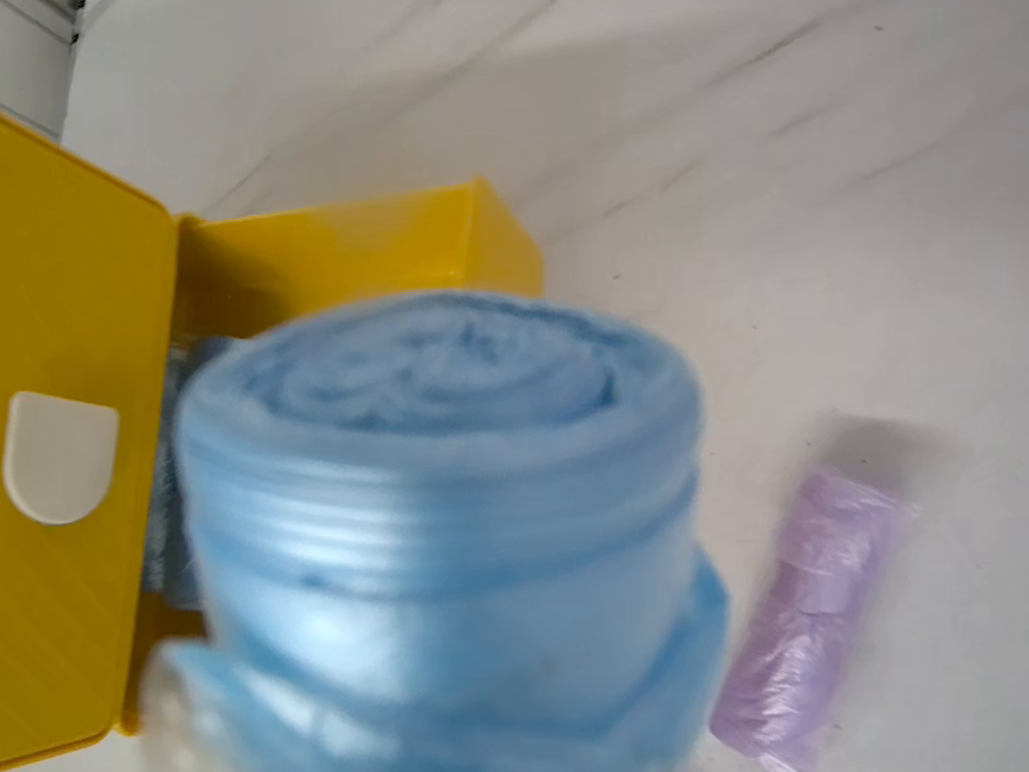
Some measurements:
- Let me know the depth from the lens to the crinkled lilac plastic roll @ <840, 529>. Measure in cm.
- The depth is 23.9 centimeters.
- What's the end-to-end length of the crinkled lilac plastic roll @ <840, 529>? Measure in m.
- That's around 0.101 meters.
